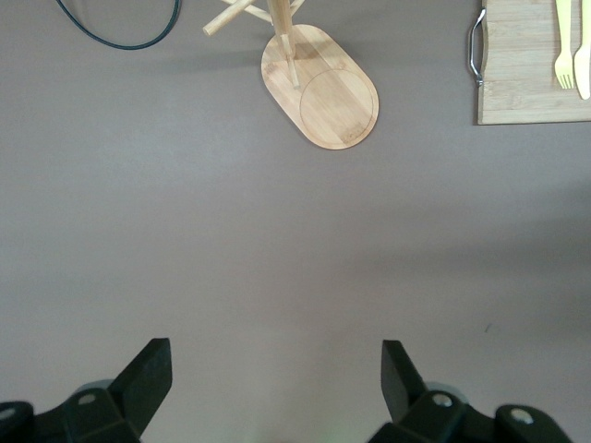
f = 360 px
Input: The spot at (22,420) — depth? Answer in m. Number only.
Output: 0.096
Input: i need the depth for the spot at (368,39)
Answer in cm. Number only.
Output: 58.0
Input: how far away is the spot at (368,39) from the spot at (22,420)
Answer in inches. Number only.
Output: 24.8
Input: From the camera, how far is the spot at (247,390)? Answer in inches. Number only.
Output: 26.7
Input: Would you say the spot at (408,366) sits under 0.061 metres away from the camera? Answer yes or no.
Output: no
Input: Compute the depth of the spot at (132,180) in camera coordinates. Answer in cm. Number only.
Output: 62.4
